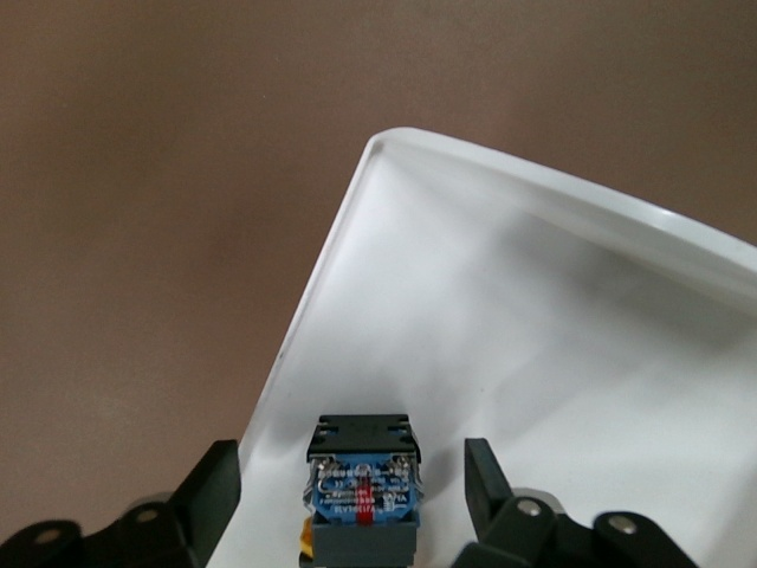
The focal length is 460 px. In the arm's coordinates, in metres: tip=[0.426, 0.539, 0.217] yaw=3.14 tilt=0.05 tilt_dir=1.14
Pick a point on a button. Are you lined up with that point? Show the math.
Button: pixel (360, 489)
Going straight down, the gripper lands at: (351, 452)
Offset right in the image ≈ 0.005 m
Offset up in the image ≈ 0.002 m
Image right, in the arm's axes = (cos(yaw), sin(yaw)) = (cos(3.14), sin(3.14)) = (-1.000, 0.002)
Image up, in the arm's axes = (-sin(yaw), cos(yaw)) = (-0.002, -1.000)
Move = offset right × image right + offset up × image up = 0.005 × (-1.000, 0.002) + 0.002 × (-0.002, -1.000) = (-0.005, -0.002) m
Goal = tip + move = (0.426, 0.539) + (-0.005, -0.002) = (0.421, 0.537) m
Distance to move = √((-0.005)² + (-0.002)²) = 0.005 m
Lined up (within 0.02 m)? 0.005 < 0.02, so yes
